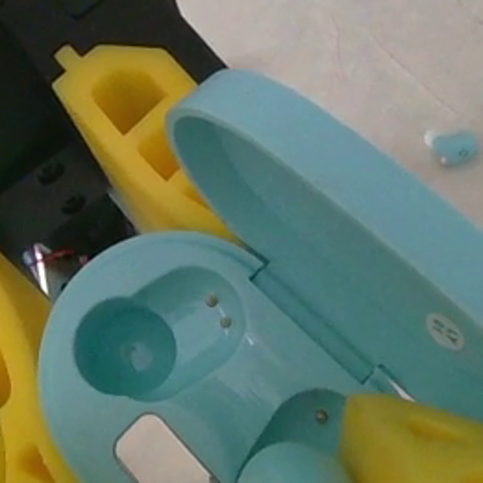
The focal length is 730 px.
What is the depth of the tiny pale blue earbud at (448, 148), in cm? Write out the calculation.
Real size: about 2.5 cm
Edges: (428, 148), (478, 148)
Size in pixels = 478 - 428 = 50 px
Depth = focal length * real size / size in pixels = 730 * 2.5 / 50 = 36.5 cm
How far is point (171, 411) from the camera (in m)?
0.099
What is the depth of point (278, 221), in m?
0.100
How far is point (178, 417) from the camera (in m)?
0.098
